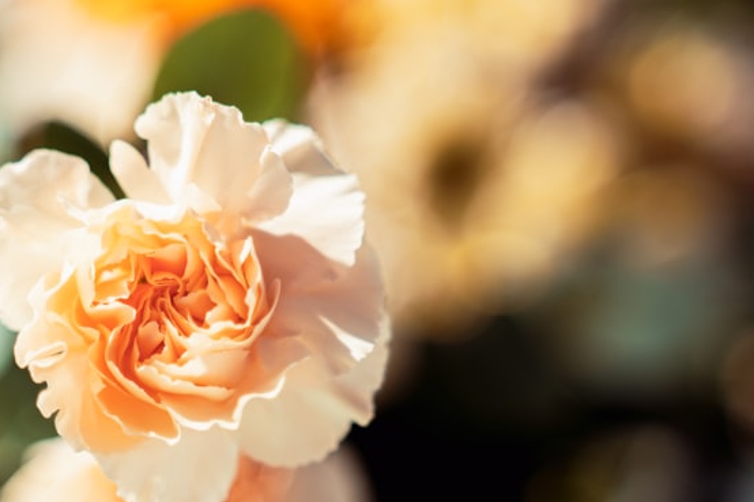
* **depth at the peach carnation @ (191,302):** 24.3 cm
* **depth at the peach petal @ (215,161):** 23.9 cm
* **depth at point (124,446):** 23.6 cm
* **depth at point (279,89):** 30.4 cm
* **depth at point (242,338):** 23.7 cm
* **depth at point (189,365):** 23.9 cm
